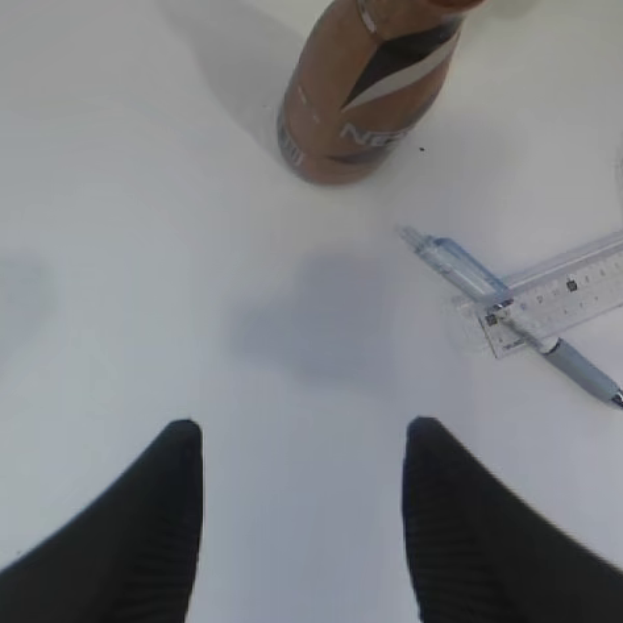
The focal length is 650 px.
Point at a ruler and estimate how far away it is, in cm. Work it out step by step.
Location: (577, 286)
Edge pixels: (580, 249), (605, 311)
Span in the image = √((605 − 580)² + (311 − 249)²) = 67 px
True span ≈ 3.7 cm
Distance = focal length × true span ÷ span in the image = 650 × 3.7 ÷ 67 = 35.9 cm
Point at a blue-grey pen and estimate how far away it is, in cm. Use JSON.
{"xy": [440, 253], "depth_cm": 32.6}
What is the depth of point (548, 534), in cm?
8.1
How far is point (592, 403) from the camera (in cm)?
33.4
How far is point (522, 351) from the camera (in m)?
0.332
